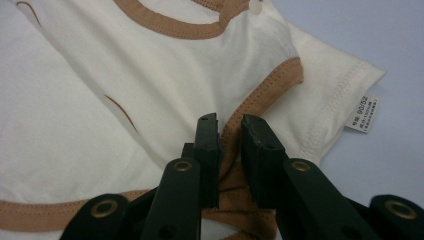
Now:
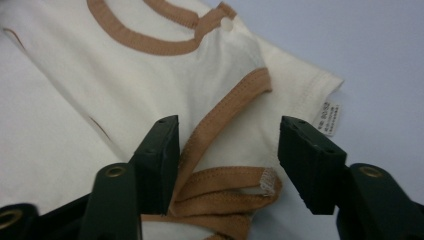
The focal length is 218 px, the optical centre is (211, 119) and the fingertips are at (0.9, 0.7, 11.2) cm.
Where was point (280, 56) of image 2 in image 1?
[312, 43]
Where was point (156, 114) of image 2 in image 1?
[181, 104]
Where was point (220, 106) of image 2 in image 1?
[248, 102]
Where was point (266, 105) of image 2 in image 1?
[296, 97]
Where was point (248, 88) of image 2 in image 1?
[278, 82]
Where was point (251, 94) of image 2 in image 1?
[281, 89]
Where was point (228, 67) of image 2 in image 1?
[256, 56]
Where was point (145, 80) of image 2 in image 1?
[166, 65]
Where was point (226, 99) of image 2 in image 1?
[255, 94]
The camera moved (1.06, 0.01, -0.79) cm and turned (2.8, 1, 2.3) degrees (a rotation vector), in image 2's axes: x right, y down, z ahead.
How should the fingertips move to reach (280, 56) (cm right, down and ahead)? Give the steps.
In image 1: (312, 43)
Lens distortion: small
Without the rotation = (312, 43) rotated by (-2.8, -1, -2.3) degrees = (303, 51)
Disparity in x = 303 - 280 = 23 px
Pixels from centre = 303 - 211 = 92 px
Depth = (focal length · move right - pixels from centre · move ahead) / disparity = (218 · 1.06 - 92 · (-0.79)) / 23 = (231.08 - (-72.68)) / 23 = 303.76 / 23 = 13.2 cm
Right of the camera = (x - centre x) · depth / focal length = (280 - 211) · 13.2 / 218 = 4.2 cm
Down from the camera = (y - centre y) · depth / focal length = (56 - 119) · 13.2 / 218 = -3.8 cm
From the fingertips = (right, down, depth) - fingertips = (4.2, -3.8, 13.2) - (0.9, 0.7, 11.2) = (3.3, -4.5, 2.0) cm
Is that point where the fingertips would close? no
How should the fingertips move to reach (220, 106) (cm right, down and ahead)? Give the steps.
In image 1: (248, 102)
Lens distortion: small
Without the rotation = (248, 102) rotated by (-2.8, -1, -2.3) degrees = (244, 111)
Disparity in x = 244 - 220 = 24 px
Pixels from centre = 244 - 211 = 33 px
Depth = (focal length · move right - pixels from centre · move ahead) / disparity = (218 · 1.06 - 33 · (-0.79)) / 24 = (231.08 - (-26.07)) / 24 = 257.15 / 24 = 10.7 cm
Right of the camera = (x - centre x) · depth / focal length = (220 - 211) · 10.7 / 218 = 0.4 cm
Down from the camera = (y - centre y) · depth / focal length = (106 - 119) · 10.7 / 218 = -0.6 cm
From the fingertips = (right, down, depth) - fingertips = (0.4, -0.6, 10.7) - (0.9, 0.7, 11.2) = (-0.5, -1.3, -0.5) cm
Is that point where the fingertips would close? maybe
